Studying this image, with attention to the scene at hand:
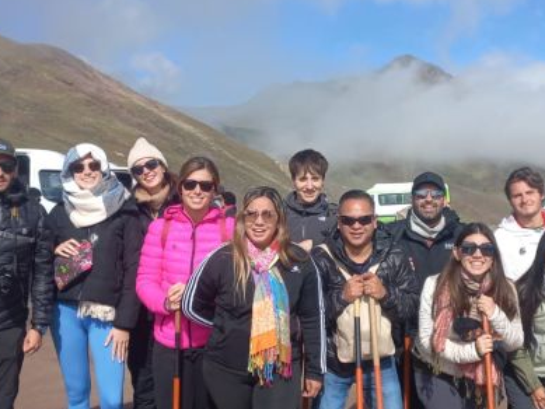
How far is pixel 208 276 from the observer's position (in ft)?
12.4

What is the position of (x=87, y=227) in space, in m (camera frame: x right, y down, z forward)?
(-1.12, 0.15, 4.42)

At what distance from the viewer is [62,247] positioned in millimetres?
4356

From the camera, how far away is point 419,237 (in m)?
4.61

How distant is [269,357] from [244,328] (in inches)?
8.3

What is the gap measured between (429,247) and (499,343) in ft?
2.80

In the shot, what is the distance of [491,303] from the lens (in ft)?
12.9

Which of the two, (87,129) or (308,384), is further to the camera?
(87,129)

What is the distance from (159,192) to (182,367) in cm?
118

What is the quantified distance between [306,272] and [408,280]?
0.74 metres

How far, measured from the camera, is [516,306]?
397cm

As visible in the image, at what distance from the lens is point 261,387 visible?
368 centimetres

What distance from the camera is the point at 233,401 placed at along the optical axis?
12.2 ft

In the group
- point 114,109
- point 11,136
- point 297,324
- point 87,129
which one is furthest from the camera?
point 114,109

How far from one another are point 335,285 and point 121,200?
57.9 inches

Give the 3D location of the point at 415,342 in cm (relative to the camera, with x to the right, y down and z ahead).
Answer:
(89, 86, 429)

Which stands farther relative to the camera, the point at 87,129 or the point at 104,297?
the point at 87,129

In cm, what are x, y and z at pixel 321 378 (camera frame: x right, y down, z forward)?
(27, 96, 383)

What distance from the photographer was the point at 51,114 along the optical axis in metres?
55.9

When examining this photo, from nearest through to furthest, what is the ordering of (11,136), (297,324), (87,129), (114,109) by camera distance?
(297,324)
(11,136)
(87,129)
(114,109)

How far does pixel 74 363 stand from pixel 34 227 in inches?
35.5

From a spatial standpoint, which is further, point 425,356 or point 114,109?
point 114,109

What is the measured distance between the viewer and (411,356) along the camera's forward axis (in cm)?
455
